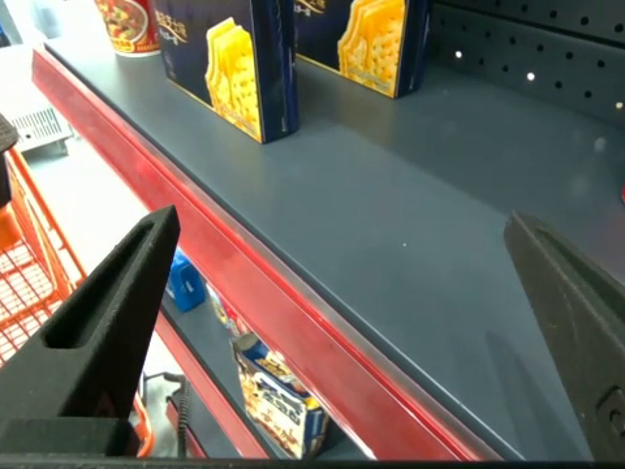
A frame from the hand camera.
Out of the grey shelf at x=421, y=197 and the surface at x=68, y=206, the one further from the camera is the surface at x=68, y=206.
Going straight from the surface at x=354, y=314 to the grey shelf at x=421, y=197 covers 9 cm.
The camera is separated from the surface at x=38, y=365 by 7 cm.
